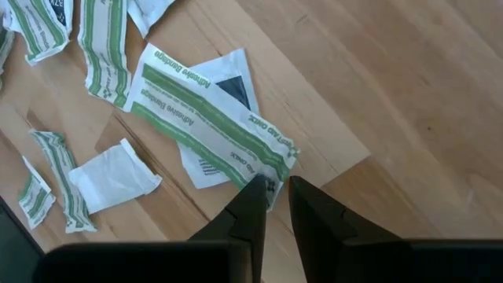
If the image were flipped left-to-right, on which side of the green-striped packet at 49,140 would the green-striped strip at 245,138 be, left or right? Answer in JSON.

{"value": "left"}

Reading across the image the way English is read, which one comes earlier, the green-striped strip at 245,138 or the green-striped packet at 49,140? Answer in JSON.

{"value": "the green-striped packet"}

